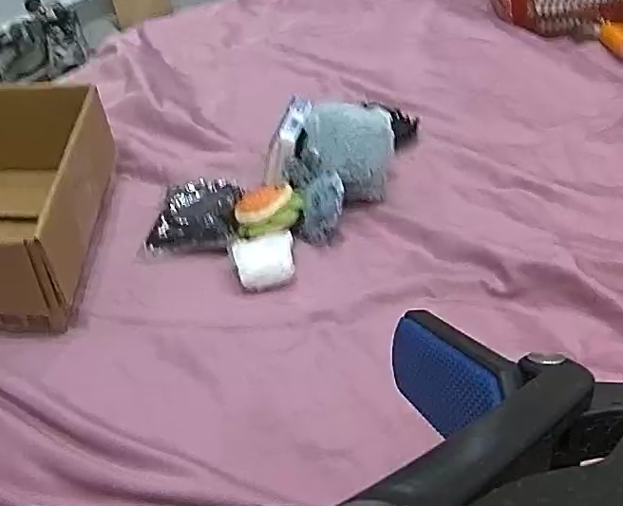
Looking at the surface at column 606, row 444 and the surface at column 198, row 266, the camera sits closer to the surface at column 606, row 444.
Looking at the surface at column 330, row 150 and the surface at column 95, row 25, what sits nearer the lens is the surface at column 330, row 150.
The surface at column 421, row 205 lies at roughly 56 cm from the camera.
The surface at column 606, row 444 and the surface at column 330, row 150 sit about 46 cm from each other.
Measured from the camera, the surface at column 539, row 147 is 61 cm away.
